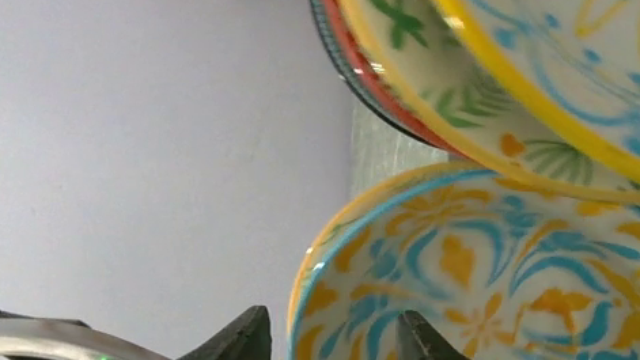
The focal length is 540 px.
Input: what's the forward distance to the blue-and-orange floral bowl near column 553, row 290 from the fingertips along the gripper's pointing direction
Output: Around 32 millimeters forward.
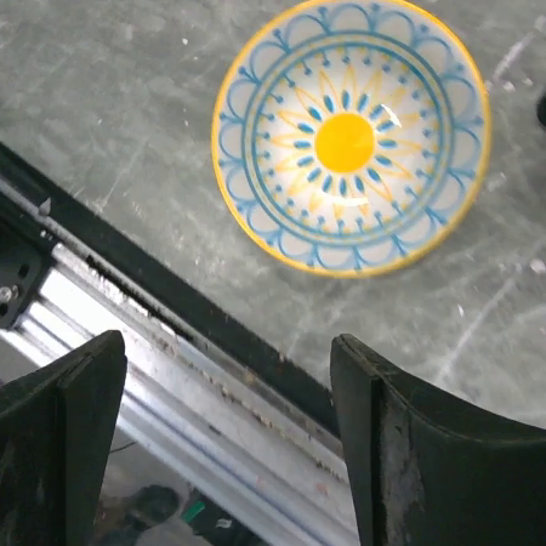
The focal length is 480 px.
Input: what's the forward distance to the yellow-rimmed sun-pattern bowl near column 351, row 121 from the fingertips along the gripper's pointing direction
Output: Around 145 millimeters forward.
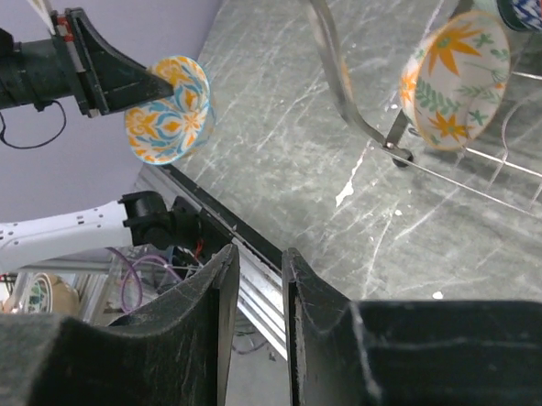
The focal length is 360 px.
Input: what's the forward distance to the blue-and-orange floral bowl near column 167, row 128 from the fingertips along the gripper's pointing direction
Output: Around 270 millimeters forward.
